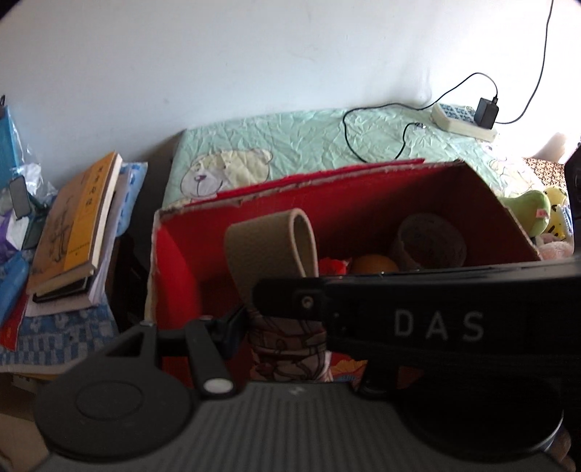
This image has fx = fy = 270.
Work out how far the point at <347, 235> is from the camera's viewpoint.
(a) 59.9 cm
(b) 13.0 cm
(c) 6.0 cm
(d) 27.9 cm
(d) 27.9 cm
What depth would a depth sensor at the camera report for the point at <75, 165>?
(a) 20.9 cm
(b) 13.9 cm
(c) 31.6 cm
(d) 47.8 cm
(d) 47.8 cm
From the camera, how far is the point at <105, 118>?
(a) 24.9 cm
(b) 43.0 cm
(b) 43.0 cm
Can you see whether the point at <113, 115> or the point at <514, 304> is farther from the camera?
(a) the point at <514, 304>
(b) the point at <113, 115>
(b) the point at <113, 115>
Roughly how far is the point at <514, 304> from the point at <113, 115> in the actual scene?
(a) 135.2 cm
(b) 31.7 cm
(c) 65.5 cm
(c) 65.5 cm
